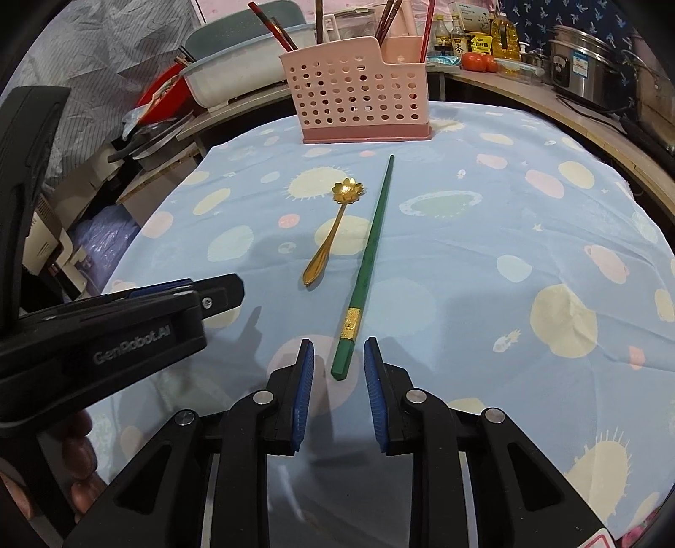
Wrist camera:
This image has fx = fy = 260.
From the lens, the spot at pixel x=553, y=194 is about 18 centimetres away.
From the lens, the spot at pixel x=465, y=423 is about 7 centimetres away.
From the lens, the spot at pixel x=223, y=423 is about 7 centimetres away.
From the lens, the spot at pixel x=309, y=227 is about 21 centimetres away.
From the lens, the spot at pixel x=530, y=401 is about 9 centimetres away.
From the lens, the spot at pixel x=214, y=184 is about 32 centimetres away.
